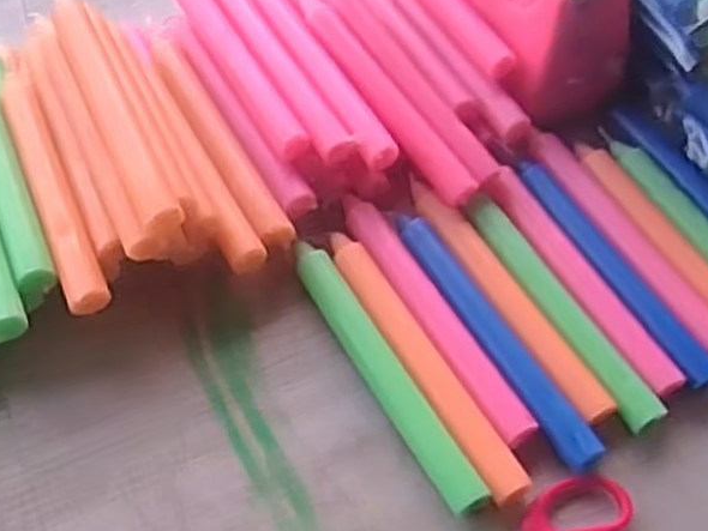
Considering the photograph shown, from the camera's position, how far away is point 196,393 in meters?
0.449

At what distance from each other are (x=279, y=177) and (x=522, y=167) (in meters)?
0.141

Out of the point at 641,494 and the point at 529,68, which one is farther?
the point at 529,68

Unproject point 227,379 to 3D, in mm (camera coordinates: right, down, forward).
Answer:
(-63, 56, 453)

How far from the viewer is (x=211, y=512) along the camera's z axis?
41.6 centimetres

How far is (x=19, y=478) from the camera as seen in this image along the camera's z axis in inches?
16.50

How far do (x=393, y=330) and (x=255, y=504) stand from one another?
0.108 m

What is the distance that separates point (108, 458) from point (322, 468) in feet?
0.328

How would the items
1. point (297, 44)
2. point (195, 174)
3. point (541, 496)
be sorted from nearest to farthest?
1. point (541, 496)
2. point (195, 174)
3. point (297, 44)

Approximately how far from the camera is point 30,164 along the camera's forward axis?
0.464m

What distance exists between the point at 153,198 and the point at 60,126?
0.089 metres

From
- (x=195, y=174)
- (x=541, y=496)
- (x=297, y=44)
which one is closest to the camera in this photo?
(x=541, y=496)

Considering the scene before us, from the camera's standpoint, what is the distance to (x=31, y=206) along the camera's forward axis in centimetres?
45.1

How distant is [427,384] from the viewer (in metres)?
0.441

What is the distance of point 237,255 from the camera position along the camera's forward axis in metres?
0.455

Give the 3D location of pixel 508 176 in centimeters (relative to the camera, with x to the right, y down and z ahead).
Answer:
(8.6, -5.0, 50.7)

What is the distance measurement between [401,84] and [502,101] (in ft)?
0.197

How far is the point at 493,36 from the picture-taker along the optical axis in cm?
53.0

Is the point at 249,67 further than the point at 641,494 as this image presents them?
Yes

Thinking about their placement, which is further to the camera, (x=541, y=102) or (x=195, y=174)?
(x=541, y=102)

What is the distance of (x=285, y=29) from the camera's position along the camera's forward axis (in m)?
0.525

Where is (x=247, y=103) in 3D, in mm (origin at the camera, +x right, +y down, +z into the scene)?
(-59, -90, 501)

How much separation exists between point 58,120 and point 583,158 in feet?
0.963
